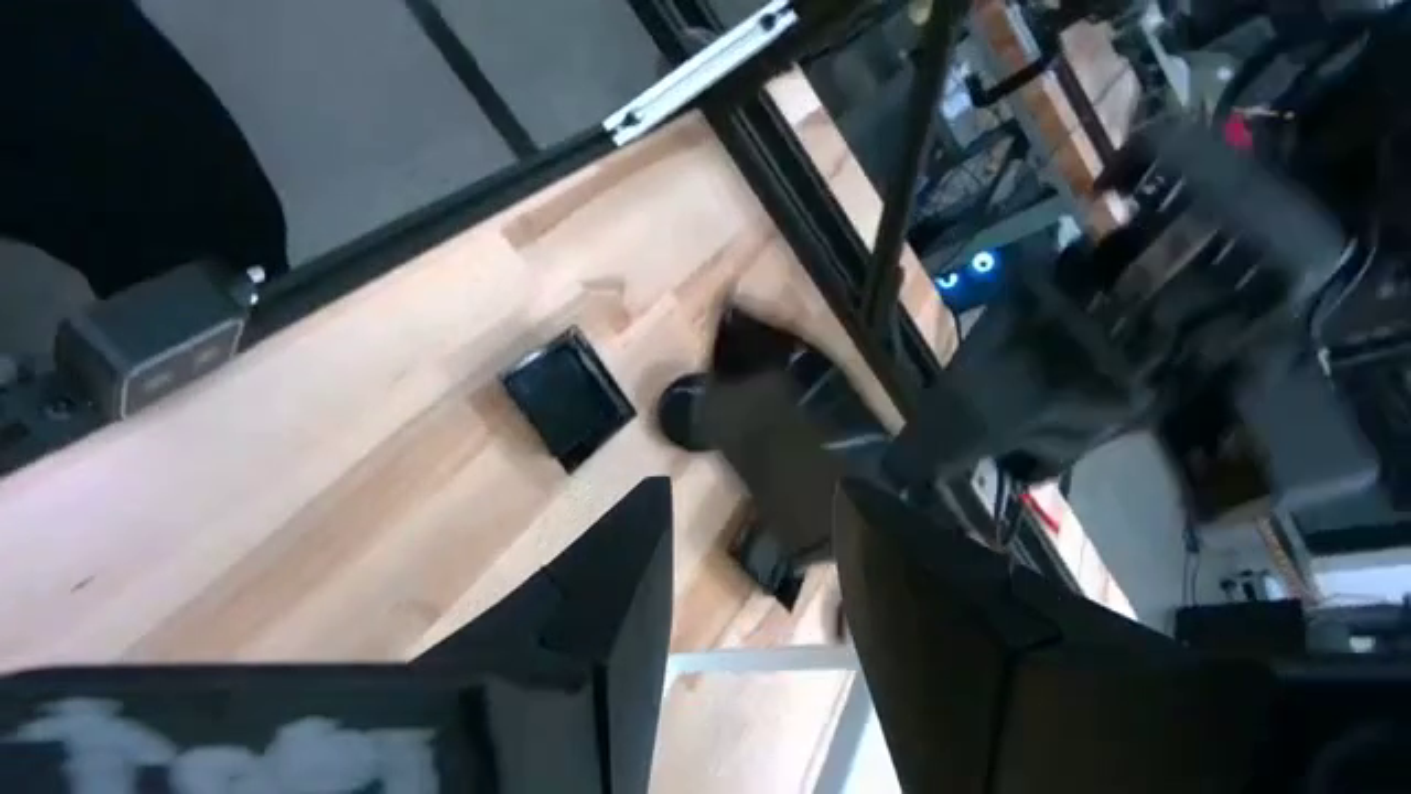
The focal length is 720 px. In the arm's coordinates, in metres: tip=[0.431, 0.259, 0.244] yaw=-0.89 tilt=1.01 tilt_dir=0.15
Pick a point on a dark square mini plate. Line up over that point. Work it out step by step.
Dark square mini plate: pixel (561, 387)
Where the gripper would land: (335, 657)
Gap right in the image ≈ 0.081 m
Gap up in the image ≈ 0.141 m
Image right, in the arm's axes = (cos(yaw), sin(yaw)) = (cos(-0.89), sin(-0.89)) = (0.629, -0.777)
Image up, in the arm's axes = (-sin(yaw), cos(yaw)) = (0.777, 0.629)
Move = gap right × image right + gap up × image up = 0.081 × (0.629, -0.777) + 0.141 × (0.777, 0.629) = (0.161, 0.026) m
Goal = tip + move = (0.431, 0.259) + (0.161, 0.026) = (0.592, 0.285) m
Length of the move = √(0.161² + 0.026²) = 0.163 m
Lined up to begin with (within 0.02 m)? 0.163 ≥ 0.02, so no
